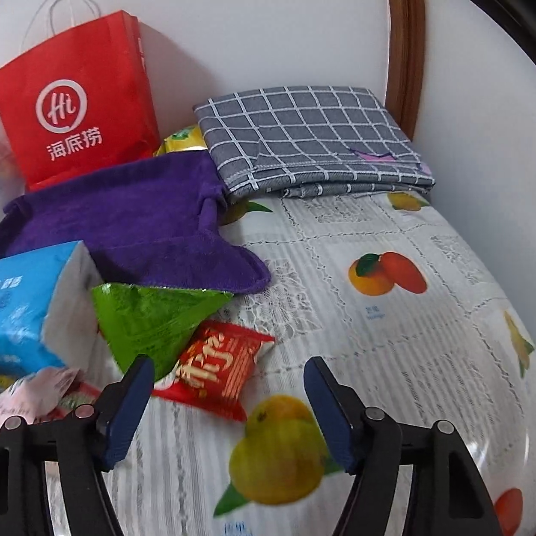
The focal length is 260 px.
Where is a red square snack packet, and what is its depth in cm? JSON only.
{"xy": [219, 373], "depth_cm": 13.4}
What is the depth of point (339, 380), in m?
0.146
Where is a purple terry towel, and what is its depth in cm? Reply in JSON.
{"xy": [121, 227], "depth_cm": 26.9}
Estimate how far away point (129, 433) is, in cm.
7.9
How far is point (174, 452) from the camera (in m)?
0.126
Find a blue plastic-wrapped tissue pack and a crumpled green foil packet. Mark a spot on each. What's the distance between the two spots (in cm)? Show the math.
Blue plastic-wrapped tissue pack: at (10, 313), depth ≈ 12.6 cm
Crumpled green foil packet: at (151, 326), depth ≈ 13.7 cm
Offset across the image ≈ 9.9 cm
Depth offset = 13.7 − 12.6 = 1.1 cm
Straight-line distance = √(offset across the image² + depth offset²) = √(9.9² + 1.1²) = 10.0 cm
